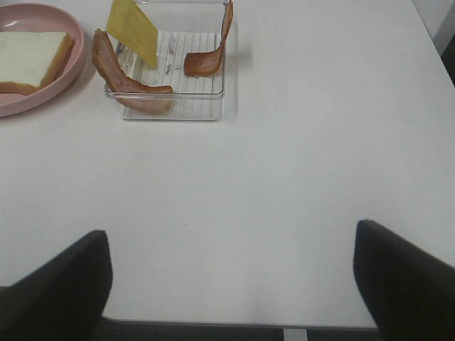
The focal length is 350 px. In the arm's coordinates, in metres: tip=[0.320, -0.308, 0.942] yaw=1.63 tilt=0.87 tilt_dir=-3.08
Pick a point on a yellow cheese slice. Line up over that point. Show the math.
Yellow cheese slice: at (129, 25)
Where the gripper would land: (220, 313)
Offset right in the image ≈ -0.118 m
Offset up in the image ≈ 0.334 m
Image right, in the arm's axes = (cos(yaw), sin(yaw)) = (cos(1.63), sin(1.63)) = (-0.059, 0.998)
Image up, in the arm's axes = (-sin(yaw), cos(yaw)) = (-0.998, -0.059)
Move = offset right × image right + offset up × image up = -0.118 × (-0.059, 0.998) + 0.334 × (-0.998, -0.059) = (-0.326, -0.137) m
Target = tip + move = (0.320, -0.308) + (-0.326, -0.137) = (-0.006, -0.445) m
Length of the move = √((-0.326)² + (-0.137)²) = 0.354 m
Lined up already (within 0.02 m)? 0.354 ≥ 0.02, so no
